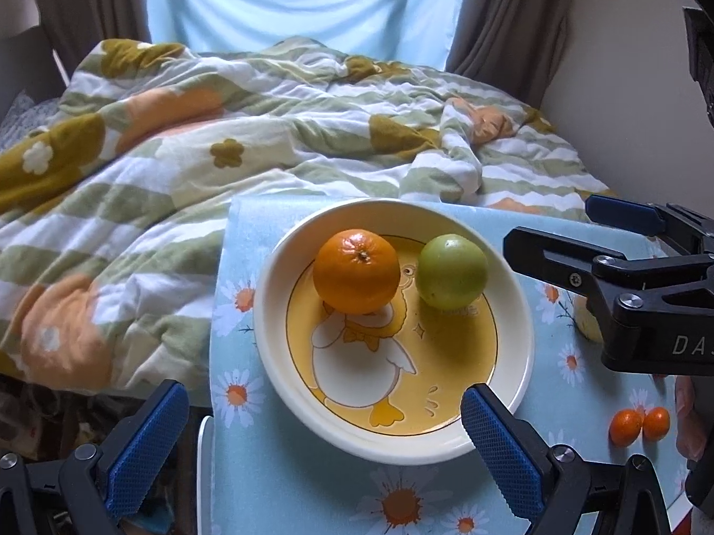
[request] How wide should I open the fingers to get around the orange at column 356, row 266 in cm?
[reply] 5.6 cm
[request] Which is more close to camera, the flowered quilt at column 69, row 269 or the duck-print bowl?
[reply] The duck-print bowl
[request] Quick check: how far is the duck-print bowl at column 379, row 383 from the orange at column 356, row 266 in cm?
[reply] 7.8 cm
